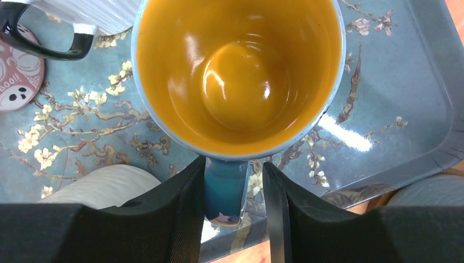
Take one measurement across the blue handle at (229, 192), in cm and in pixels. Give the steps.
Real size: about 2.0 cm
Edges: (204, 191), (246, 194)
Size in pixels = sqrt((246 - 204)^2 + (194 - 191)^2) = 42 px
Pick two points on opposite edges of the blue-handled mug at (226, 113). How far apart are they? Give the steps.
Real size: about 6.7 cm
Edges: (149, 113), (322, 113)
Size in pixels = 322 - 149 = 173 px
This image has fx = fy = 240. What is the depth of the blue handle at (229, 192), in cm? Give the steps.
Distance from the camera = focal length * real size / size in pixels = 240 * 2.0 / 42 = 11.4 cm
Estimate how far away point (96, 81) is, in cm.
21.5
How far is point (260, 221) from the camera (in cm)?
21.5
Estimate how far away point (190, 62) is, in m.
0.117
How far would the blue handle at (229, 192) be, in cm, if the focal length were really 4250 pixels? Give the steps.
Distance from the camera = focal length * real size / size in pixels = 4250 * 2.0 / 42 = 202.4 cm
